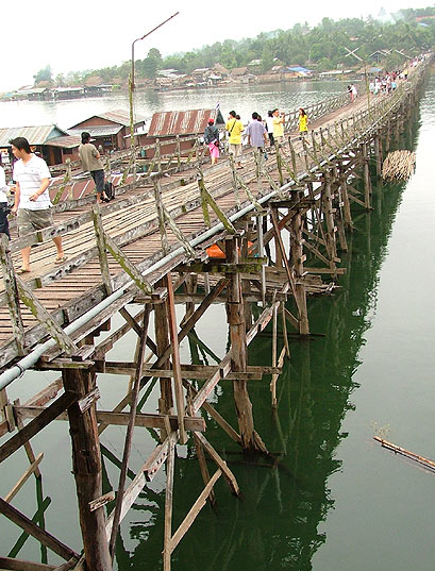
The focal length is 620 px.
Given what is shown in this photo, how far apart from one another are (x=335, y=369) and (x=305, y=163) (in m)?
5.47

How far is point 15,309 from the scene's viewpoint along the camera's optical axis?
4576 millimetres

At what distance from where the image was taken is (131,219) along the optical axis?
918 cm

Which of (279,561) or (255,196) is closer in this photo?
(279,561)

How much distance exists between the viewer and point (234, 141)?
50.8 ft

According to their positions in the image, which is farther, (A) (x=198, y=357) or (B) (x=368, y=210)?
(B) (x=368, y=210)

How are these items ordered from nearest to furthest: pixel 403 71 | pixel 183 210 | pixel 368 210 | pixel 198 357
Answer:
pixel 183 210, pixel 198 357, pixel 368 210, pixel 403 71

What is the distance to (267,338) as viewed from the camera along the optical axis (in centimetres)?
1462

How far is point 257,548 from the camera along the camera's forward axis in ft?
28.0

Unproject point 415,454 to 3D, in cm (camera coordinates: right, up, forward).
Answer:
(314, -268, 983)

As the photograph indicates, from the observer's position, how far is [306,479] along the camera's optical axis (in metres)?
9.80

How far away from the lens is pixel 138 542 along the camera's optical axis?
28.8ft

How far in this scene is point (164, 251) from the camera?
703 centimetres

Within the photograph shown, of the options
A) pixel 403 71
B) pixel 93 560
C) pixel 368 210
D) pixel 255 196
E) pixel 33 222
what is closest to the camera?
pixel 93 560

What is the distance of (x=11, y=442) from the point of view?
5.42 meters

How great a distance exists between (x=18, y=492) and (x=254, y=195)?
21.2 feet

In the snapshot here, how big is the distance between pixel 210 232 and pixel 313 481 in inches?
173

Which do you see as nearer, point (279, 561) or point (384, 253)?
point (279, 561)

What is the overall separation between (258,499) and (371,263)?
38.2ft

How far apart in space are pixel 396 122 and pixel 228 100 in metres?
44.5

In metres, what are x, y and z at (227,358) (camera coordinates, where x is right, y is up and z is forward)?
(0.14, -1.09, 9.25)

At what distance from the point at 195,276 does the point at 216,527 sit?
6.67 metres

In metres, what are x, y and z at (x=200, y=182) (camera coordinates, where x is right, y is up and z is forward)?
(-0.22, 1.35, 8.07)
